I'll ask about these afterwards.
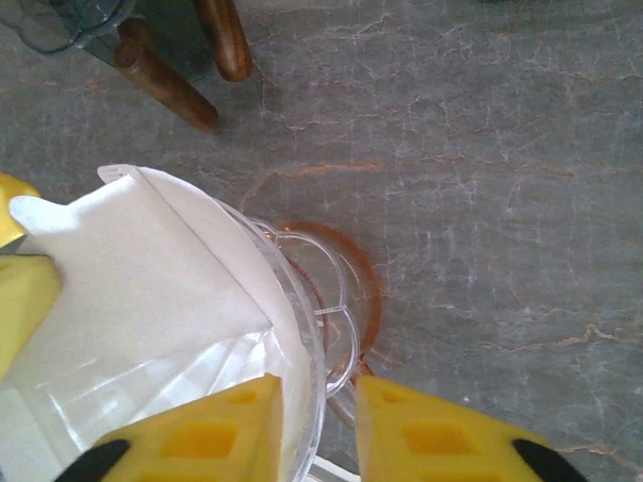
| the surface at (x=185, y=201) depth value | 10.3 cm. |
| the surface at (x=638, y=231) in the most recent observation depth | 22.8 cm. |
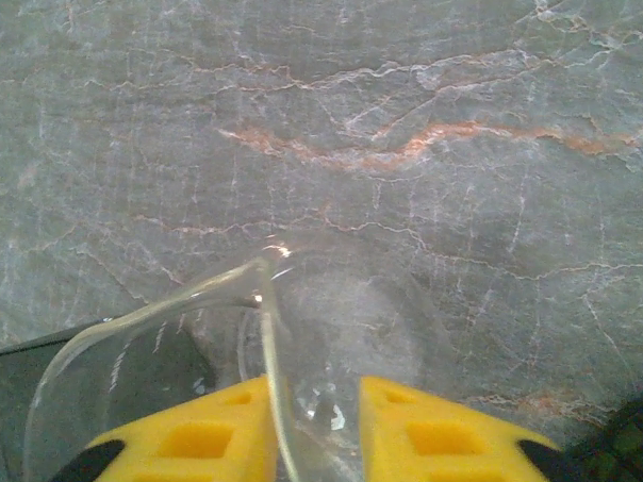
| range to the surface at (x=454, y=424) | 7.0 cm. |
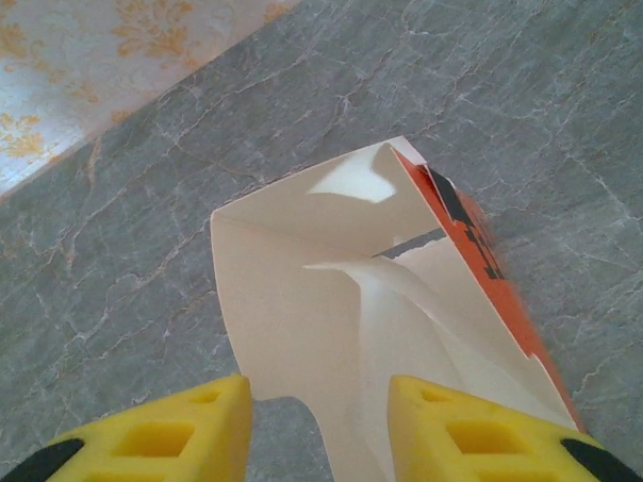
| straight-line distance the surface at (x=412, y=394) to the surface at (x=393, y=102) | 18.9 cm. |
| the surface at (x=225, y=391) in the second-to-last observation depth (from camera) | 8.2 cm. |
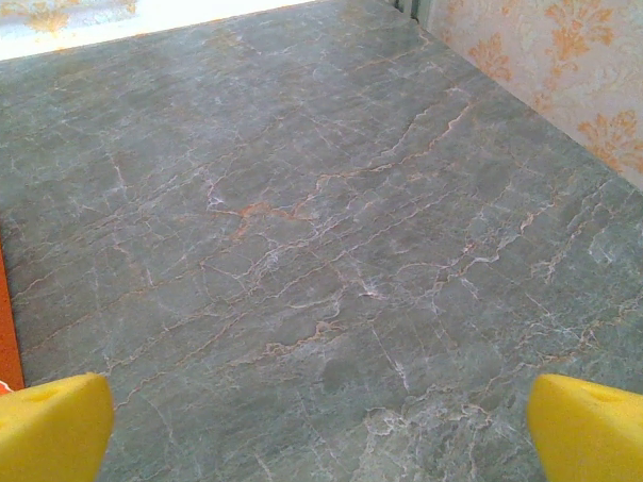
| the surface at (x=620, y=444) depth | 6.7 cm. |
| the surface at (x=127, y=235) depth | 22.0 cm. |
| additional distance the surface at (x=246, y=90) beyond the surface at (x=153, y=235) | 9.3 cm. |
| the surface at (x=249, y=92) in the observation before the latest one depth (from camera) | 27.3 cm. |
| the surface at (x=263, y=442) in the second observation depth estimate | 6.7 cm. |
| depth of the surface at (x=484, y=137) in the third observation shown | 21.1 cm. |
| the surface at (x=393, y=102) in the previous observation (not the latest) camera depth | 23.4 cm. |
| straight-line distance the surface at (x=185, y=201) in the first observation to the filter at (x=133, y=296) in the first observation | 4.7 cm. |
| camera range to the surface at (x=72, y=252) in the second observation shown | 24.4 cm. |
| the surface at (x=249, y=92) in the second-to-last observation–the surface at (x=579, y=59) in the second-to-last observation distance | 18.8 cm. |
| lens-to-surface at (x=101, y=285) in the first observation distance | 12.8 cm. |
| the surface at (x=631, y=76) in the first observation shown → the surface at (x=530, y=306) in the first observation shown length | 13.9 cm. |
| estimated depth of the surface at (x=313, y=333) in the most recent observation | 18.1 cm. |
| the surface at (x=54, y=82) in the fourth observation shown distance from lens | 33.0 cm. |
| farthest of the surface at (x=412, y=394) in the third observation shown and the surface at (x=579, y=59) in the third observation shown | The surface at (x=579, y=59) in the third observation shown. |
